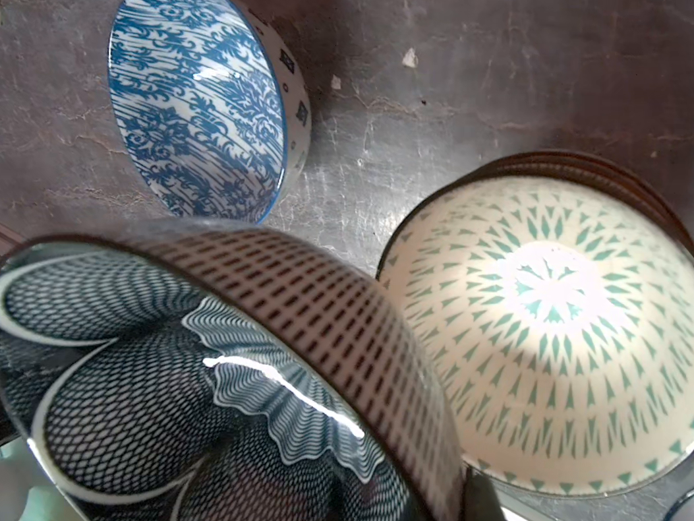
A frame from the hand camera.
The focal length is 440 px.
> I need to know which of the surface at (306, 175) and the surface at (24, 40) is farther from the camera.
the surface at (24, 40)
> How much farther away does the surface at (332, 235) sit than the surface at (674, 518) in inches?
~5 in
> What's nearer the camera in this picture, the surface at (356, 91) or the surface at (527, 85)?
the surface at (527, 85)
> Roughly how far is the surface at (674, 518) from the surface at (356, 91) in the actual scene in inches?
~10 in
> What's the distance to the surface at (499, 332) from the camera position in inches?
~8 in
> Give me the direct distance from the surface at (499, 332) to the surface at (332, 235). (in inches)
~5 in
